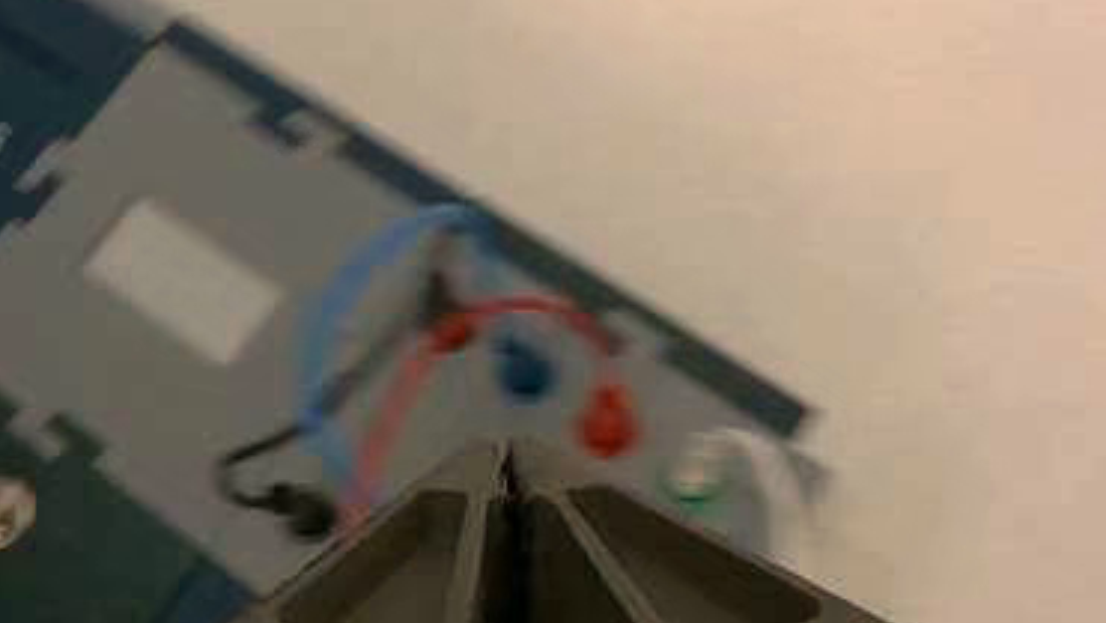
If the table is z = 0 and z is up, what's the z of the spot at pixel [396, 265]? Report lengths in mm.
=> 87 mm
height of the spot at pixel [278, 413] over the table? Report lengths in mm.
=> 87 mm
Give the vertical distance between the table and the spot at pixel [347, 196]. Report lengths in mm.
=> 87 mm
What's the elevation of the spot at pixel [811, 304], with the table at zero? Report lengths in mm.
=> 0 mm
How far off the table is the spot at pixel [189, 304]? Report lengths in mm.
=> 87 mm
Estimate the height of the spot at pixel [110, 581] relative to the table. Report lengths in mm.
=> 87 mm
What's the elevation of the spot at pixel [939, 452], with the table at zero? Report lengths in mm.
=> 0 mm
